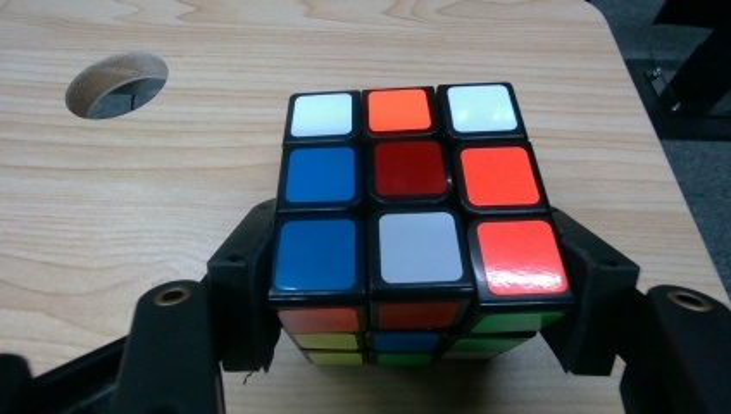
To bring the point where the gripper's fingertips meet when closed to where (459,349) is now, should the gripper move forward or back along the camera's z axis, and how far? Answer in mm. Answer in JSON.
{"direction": "back", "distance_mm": 29}

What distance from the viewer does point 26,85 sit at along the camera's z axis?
7.51 inches

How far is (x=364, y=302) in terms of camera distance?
0.06m

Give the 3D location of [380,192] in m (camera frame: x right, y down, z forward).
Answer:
(0.003, -0.003, 0.068)

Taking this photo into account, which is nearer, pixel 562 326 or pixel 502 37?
pixel 562 326

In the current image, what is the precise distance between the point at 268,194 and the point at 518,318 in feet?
0.36

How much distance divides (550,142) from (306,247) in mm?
130

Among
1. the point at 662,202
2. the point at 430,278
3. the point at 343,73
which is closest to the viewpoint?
the point at 430,278

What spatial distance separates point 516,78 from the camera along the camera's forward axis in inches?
6.94

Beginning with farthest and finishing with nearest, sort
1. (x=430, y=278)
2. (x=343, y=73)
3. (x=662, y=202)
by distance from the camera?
1. (x=343, y=73)
2. (x=662, y=202)
3. (x=430, y=278)

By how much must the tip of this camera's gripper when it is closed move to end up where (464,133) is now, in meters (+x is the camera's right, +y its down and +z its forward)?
(0.011, -0.021, -0.039)

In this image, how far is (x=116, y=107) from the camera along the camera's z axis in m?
0.18

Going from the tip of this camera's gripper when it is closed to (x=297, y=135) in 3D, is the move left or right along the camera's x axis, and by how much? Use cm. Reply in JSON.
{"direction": "left", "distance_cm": 2.2}

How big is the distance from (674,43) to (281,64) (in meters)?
1.45

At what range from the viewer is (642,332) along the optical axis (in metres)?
0.06

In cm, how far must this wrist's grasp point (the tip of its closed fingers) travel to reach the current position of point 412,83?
9.3

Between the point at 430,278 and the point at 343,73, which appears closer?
the point at 430,278

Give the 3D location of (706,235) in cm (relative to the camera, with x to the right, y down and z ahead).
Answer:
(74.4, 6.3, 81.1)

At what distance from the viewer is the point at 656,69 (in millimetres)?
1052

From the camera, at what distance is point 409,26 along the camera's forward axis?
0.20m

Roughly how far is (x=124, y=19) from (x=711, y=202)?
1135mm

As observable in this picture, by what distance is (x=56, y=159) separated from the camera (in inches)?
6.41

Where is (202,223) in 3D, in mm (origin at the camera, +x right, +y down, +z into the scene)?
(-62, 6, 142)

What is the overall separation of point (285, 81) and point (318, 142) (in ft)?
0.40

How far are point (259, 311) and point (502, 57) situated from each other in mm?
172

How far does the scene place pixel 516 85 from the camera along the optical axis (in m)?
0.17

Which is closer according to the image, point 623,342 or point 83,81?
point 623,342
